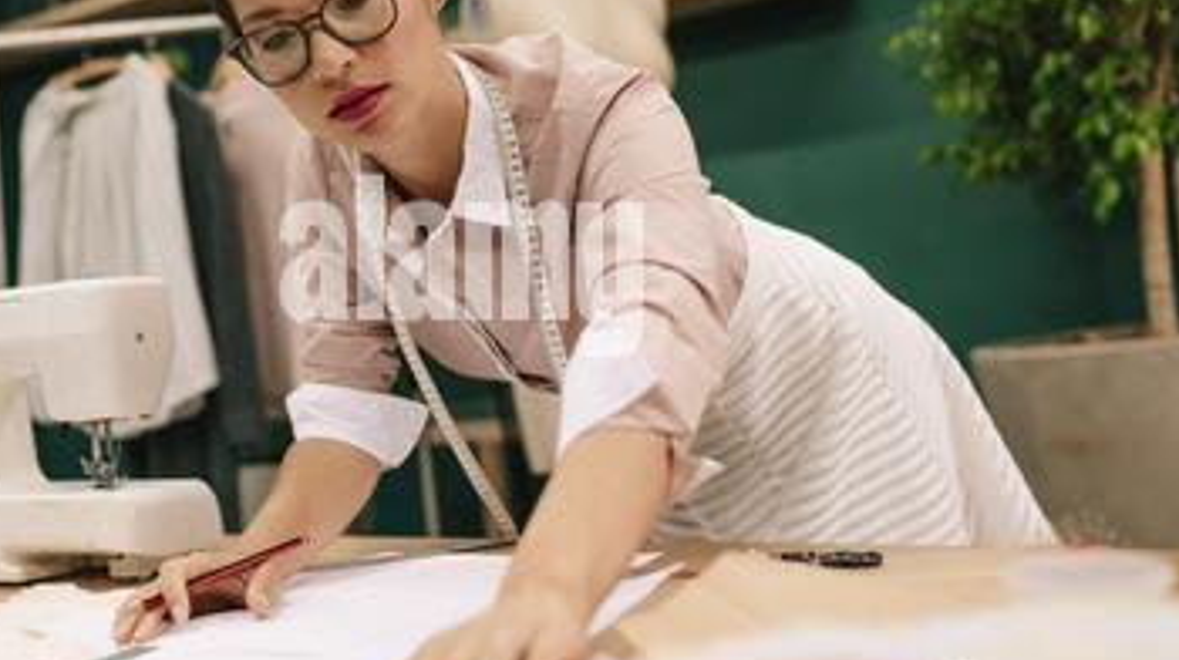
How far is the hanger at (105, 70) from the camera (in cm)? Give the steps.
Edges: (50, 78), (176, 68)
Real size ≈ 30.7 cm
Apparent size = √((176 - 50)² + (78 - 68)²) = 126 px
Focal length ≈ 1360 px
Depth = focal length × real size / apparent size = 1360 × 30.7 / 126 = 331.4 cm
